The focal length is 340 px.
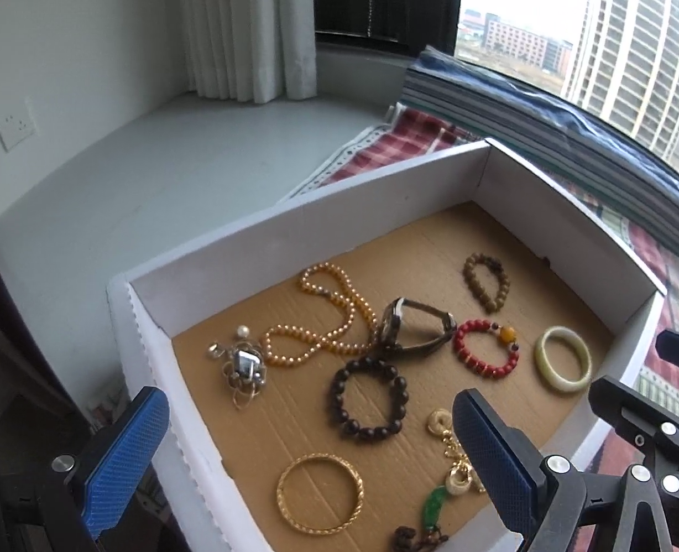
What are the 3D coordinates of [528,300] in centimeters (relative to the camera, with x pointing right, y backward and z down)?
(22.8, -36.6, 2.6)

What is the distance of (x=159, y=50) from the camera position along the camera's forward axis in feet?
2.148

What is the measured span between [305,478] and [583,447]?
0.688 feet

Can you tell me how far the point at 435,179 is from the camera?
0.396 metres

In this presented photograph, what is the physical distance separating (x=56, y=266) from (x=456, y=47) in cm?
93.0

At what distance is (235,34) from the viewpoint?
0.597m

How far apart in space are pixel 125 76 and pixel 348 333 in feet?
2.697

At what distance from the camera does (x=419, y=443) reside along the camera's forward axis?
25.9 cm

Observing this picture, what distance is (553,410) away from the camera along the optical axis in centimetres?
27.6

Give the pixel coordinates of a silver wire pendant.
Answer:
(244, 368)

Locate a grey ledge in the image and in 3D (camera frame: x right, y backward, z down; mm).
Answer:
(177,160), at (-293, -555, -218)

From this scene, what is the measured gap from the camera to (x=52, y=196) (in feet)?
1.640

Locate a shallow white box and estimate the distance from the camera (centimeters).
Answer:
(290, 227), 31.0 centimeters

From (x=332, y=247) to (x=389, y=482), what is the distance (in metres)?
0.245

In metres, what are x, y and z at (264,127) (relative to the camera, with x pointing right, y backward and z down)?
(-0.146, -0.635, -0.303)

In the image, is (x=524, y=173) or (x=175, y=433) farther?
(x=524, y=173)

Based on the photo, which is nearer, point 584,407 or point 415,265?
point 584,407

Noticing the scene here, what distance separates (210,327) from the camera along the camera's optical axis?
0.322m

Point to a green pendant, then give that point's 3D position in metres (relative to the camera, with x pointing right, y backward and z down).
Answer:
[435,506], at (0.080, -0.218, 0.179)

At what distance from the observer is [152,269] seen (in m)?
0.244

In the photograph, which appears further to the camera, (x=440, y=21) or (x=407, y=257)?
(x=440, y=21)
